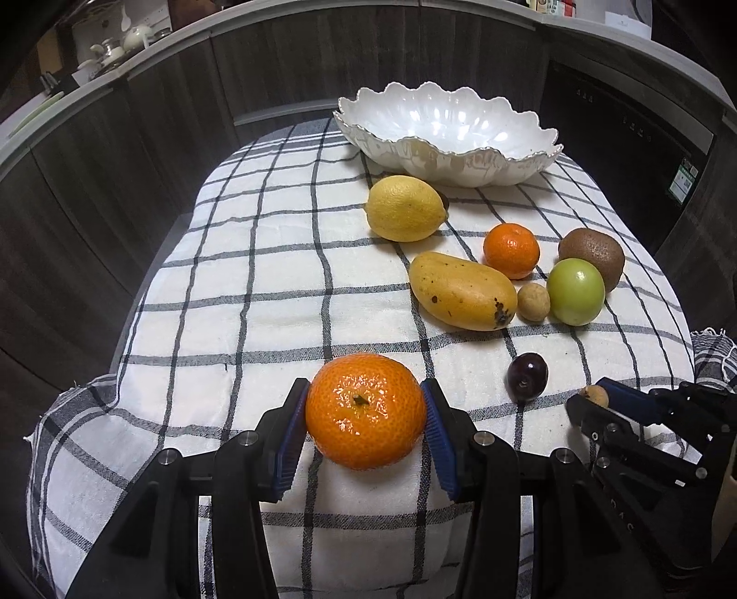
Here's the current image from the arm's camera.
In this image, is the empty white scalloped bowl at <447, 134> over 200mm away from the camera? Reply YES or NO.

YES

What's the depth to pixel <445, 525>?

~115mm

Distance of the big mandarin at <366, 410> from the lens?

~90mm

